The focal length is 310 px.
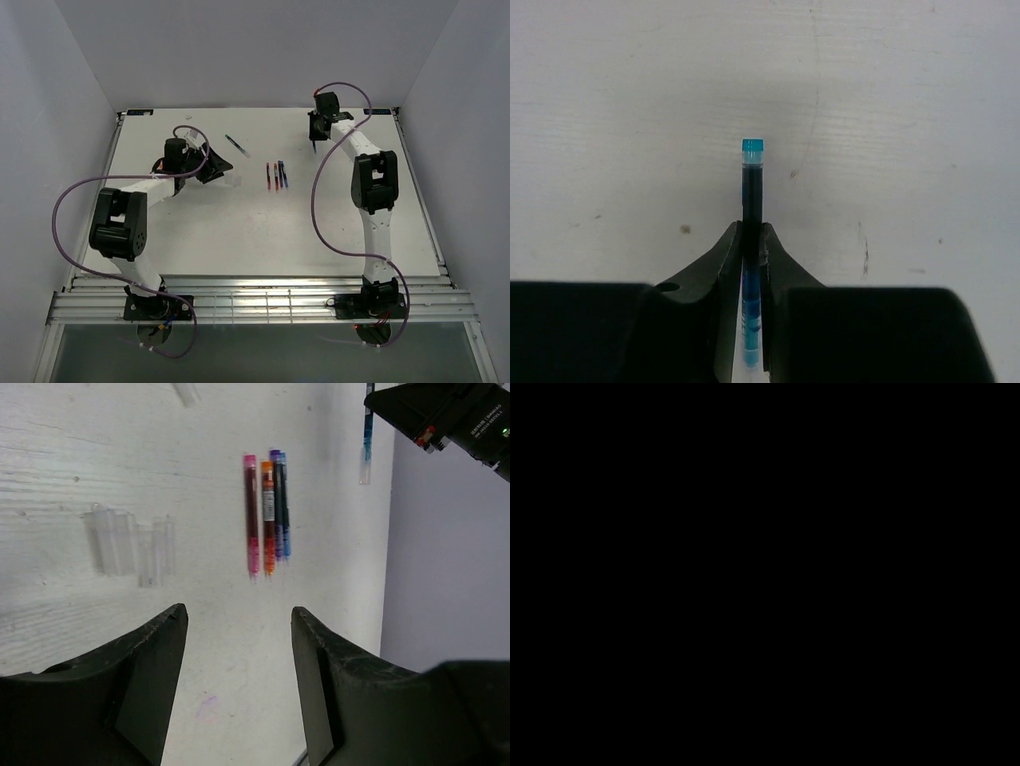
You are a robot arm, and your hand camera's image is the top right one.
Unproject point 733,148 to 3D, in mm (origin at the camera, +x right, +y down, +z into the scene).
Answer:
(-19, -28, 184)

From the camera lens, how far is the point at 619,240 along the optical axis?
19.7 cm

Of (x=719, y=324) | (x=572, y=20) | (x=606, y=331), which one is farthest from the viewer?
(x=572, y=20)

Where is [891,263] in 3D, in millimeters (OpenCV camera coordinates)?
(78, 41, 193)

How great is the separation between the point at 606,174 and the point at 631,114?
0.131 ft

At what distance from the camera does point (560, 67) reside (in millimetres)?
180

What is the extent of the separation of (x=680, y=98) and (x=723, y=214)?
0.237 feet

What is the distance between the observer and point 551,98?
18.3cm

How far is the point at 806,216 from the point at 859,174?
4.0cm

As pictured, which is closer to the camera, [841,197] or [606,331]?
[606,331]

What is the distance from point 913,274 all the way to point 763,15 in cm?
17.7

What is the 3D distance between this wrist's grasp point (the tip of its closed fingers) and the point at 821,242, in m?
0.060

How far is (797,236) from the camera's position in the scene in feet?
0.629

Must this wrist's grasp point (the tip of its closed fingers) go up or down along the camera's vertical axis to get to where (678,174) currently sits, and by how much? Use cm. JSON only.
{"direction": "up", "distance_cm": 3.0}

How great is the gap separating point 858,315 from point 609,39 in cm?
20.1

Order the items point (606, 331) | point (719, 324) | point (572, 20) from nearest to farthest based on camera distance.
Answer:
point (606, 331) → point (719, 324) → point (572, 20)

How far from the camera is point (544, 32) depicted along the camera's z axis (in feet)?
0.579

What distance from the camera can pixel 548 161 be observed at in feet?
0.623

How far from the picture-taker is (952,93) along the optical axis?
0.173 metres

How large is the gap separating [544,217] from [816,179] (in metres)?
0.173

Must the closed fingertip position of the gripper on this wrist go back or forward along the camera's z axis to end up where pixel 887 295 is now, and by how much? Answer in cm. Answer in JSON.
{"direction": "back", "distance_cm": 11.5}

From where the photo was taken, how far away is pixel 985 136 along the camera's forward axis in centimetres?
17.7

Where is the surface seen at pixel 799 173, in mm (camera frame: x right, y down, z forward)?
(20, -13, 185)

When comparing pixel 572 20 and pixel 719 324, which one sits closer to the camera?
pixel 719 324

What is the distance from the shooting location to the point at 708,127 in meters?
0.182

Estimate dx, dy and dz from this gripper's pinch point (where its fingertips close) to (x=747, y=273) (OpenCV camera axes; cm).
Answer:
(-0.2, 2.1, 0.0)

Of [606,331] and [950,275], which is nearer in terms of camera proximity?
[606,331]
